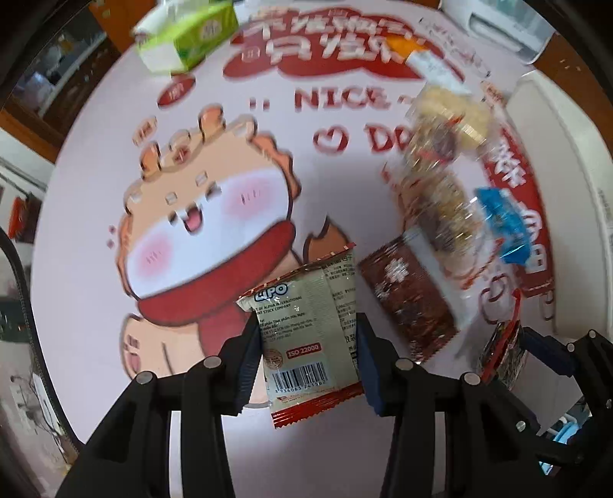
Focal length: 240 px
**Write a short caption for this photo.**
Gripper holding a snack packet over a cartoon tablecloth

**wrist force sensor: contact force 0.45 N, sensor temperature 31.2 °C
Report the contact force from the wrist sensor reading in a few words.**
0.45 N

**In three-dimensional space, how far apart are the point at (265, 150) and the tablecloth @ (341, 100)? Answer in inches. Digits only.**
3.6

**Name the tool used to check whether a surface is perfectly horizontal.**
A spirit level

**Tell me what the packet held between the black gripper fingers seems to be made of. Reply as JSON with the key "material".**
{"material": "plastic"}

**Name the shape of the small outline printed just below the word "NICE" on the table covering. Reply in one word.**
Heart

